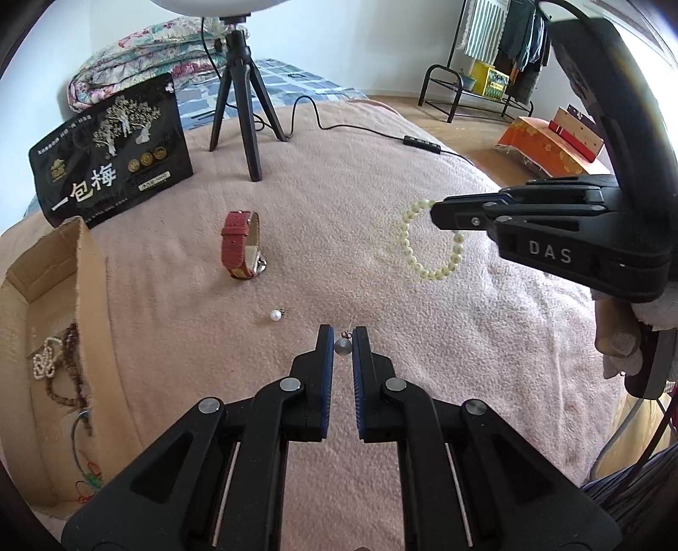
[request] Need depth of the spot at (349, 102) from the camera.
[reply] 52.7 centimeters
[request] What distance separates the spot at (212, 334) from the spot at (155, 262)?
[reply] 10.8 centimeters
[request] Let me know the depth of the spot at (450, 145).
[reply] 125.0 centimeters
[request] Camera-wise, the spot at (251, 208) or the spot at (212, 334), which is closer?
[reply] the spot at (212, 334)
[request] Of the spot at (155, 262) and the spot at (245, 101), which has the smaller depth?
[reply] the spot at (155, 262)
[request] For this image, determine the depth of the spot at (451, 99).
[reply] 186.6 centimeters
